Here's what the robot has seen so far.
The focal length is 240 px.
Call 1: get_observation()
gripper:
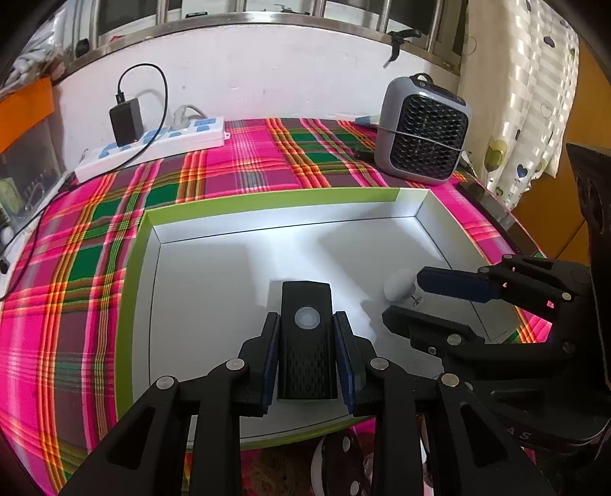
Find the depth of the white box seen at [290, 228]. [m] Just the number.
0.186
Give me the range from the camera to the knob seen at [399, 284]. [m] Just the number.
0.140
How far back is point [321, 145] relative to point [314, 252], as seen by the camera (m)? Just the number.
0.142
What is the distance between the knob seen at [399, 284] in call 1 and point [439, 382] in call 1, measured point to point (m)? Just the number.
0.082
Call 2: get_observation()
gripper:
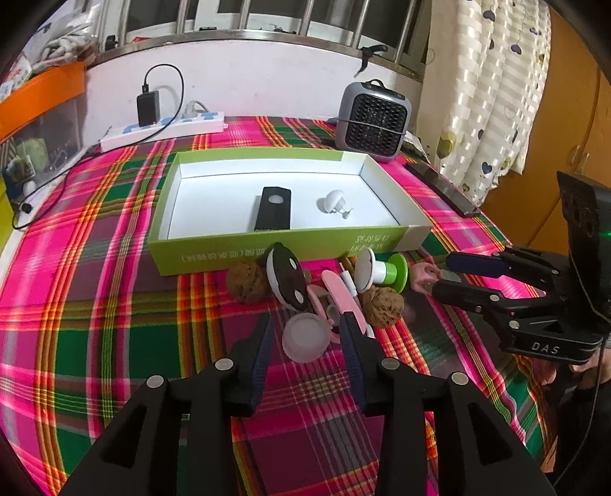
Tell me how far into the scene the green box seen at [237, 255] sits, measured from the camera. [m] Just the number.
0.159
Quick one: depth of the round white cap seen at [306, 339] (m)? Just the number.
0.128
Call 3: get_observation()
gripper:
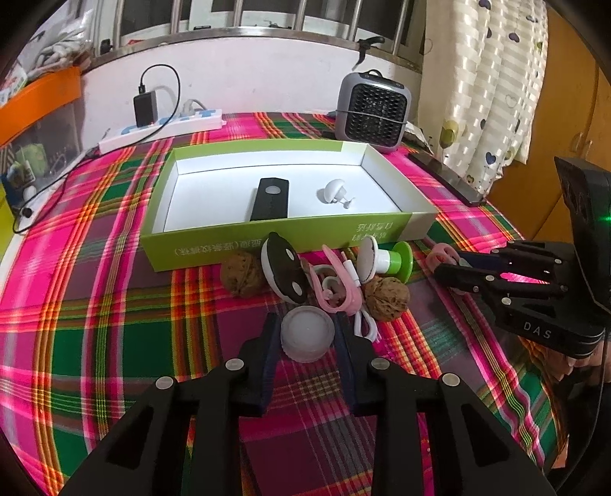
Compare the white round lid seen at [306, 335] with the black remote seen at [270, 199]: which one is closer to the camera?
white round lid
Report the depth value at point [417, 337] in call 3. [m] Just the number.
0.143
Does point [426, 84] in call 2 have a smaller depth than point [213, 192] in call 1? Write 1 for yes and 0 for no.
0
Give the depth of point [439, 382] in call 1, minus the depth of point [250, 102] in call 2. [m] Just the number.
-0.380
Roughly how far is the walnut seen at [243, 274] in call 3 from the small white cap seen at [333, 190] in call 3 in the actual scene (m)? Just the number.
0.126
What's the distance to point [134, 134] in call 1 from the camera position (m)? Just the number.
0.238
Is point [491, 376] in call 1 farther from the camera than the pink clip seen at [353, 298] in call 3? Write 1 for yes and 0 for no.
0
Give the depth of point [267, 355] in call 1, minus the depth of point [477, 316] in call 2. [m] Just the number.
-0.096
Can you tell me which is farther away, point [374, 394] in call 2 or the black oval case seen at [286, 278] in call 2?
black oval case seen at [286, 278] in call 2
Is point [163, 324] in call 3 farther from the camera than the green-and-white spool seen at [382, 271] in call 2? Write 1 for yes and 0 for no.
0
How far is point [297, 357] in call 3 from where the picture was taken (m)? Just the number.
0.114
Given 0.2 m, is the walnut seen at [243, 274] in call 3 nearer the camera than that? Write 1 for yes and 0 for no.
1
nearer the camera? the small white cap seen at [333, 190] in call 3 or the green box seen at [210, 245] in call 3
green box
